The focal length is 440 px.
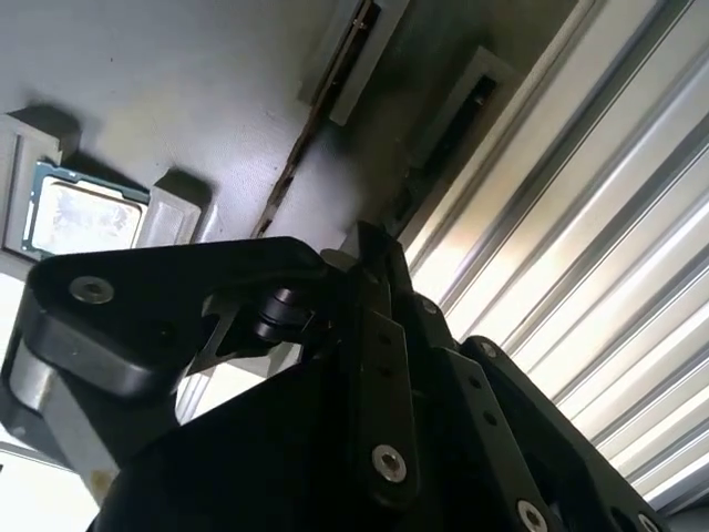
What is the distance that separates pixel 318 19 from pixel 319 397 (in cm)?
10.4

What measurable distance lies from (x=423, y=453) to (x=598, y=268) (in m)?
0.133

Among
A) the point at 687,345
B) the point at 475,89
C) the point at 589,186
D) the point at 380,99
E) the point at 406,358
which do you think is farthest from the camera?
the point at 687,345

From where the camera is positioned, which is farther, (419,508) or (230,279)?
(230,279)

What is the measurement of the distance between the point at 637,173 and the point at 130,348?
0.167 m

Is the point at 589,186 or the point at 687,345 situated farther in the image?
the point at 687,345

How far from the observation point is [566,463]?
86 mm

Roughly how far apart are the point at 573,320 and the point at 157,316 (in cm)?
17.0

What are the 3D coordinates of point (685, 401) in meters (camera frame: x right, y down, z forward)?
(0.160, 0.066, 0.209)

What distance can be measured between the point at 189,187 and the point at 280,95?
0.045 meters

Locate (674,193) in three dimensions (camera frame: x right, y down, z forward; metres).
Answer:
(0.116, -0.026, 0.157)

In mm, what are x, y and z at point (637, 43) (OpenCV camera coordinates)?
(87, -68, 133)

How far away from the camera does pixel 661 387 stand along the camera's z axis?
0.673 ft

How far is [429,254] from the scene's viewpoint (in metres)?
0.171

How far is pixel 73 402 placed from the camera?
64 millimetres

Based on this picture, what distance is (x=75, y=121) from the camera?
13.9 cm

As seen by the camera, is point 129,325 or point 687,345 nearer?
point 129,325

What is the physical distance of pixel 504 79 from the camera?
4.40 inches

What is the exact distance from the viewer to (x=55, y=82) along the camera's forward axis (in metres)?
0.133

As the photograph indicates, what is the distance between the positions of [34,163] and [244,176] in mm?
66

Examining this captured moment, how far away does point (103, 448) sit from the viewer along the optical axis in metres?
0.061

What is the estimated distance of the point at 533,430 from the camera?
0.309 feet

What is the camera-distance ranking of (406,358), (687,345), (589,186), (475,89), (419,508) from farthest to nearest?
(687,345) > (589,186) > (475,89) > (406,358) > (419,508)
